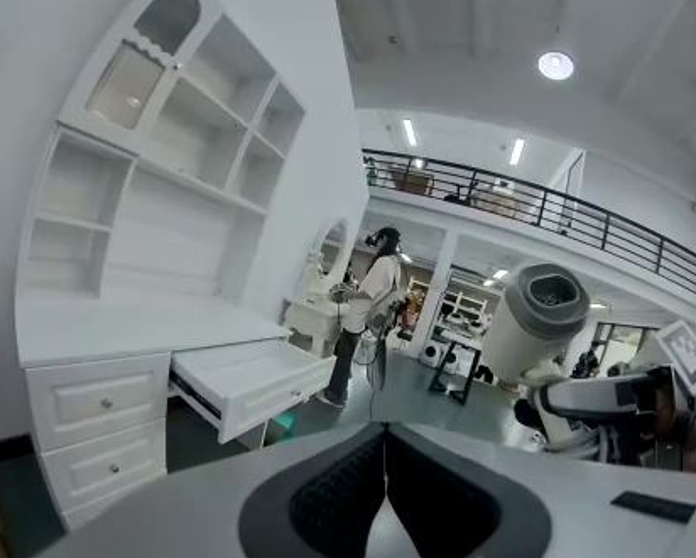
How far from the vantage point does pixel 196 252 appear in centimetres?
127.4

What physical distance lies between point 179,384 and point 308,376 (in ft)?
1.41

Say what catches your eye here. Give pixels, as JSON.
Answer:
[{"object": "drawer", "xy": [240, 381]}]

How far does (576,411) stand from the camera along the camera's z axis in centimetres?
13.6

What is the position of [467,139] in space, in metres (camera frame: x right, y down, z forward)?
(2.623, -3.250, 5.089)

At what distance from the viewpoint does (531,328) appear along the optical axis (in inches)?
6.58

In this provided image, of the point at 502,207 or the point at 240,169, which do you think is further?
the point at 502,207

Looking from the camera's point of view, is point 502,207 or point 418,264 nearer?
point 502,207

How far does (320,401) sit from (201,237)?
1.58 m

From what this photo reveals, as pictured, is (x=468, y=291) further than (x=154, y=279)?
Yes

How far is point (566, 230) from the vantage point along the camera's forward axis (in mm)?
3508

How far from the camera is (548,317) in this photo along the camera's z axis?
0.521ft

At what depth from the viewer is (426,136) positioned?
551.3 centimetres

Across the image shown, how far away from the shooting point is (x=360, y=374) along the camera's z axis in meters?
2.88

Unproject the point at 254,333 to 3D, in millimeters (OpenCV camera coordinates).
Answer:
(-389, 221, 1021)

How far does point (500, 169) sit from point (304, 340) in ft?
18.95

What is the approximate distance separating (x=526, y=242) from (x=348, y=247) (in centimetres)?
309.1

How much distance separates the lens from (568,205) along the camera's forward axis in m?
3.59
